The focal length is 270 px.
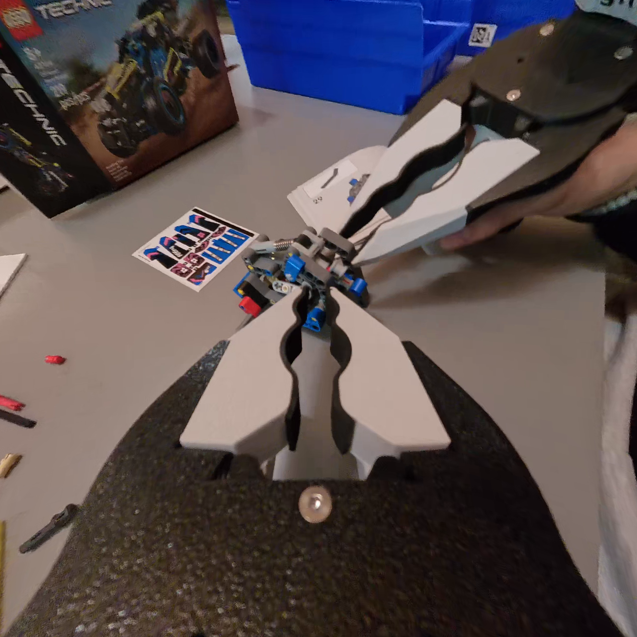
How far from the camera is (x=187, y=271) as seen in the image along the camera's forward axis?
0.758 ft

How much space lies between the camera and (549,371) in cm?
17.3

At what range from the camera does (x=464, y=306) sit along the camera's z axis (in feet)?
0.66

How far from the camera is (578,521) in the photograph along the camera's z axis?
13.2 cm

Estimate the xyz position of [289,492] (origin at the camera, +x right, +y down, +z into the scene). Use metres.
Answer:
(-0.006, 0.033, 0.052)

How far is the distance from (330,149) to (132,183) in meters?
0.23

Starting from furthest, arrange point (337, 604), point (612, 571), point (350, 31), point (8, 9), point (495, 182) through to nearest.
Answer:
point (350, 31), point (8, 9), point (612, 571), point (495, 182), point (337, 604)

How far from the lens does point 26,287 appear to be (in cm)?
22.6

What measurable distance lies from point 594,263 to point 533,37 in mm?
169

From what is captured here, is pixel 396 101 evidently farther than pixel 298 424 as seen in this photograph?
Yes

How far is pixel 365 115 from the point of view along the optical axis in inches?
14.68

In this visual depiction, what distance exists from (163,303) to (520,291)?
0.911 ft

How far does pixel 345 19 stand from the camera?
31.4cm

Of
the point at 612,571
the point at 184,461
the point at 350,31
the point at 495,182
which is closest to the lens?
the point at 184,461

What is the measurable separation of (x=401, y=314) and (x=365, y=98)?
34.9 cm

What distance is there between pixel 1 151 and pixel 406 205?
33.1cm

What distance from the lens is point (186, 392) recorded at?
77 mm

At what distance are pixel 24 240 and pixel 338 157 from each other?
0.33 m

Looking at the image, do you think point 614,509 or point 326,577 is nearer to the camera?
point 326,577

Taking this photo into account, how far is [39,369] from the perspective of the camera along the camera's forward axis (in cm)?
18.6

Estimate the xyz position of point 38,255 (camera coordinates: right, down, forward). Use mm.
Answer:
(-257, -58, 247)

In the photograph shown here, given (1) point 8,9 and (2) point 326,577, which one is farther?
(1) point 8,9

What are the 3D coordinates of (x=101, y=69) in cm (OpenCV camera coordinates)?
(-19.4, -22.3, 24.1)
